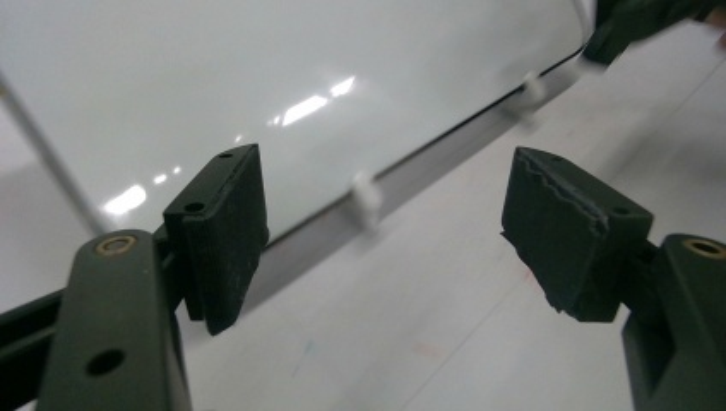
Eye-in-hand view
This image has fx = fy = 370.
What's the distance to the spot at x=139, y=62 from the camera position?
6.7 inches.

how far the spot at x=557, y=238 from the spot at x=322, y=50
6.7 inches.

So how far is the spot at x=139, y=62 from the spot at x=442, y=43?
7.2 inches.

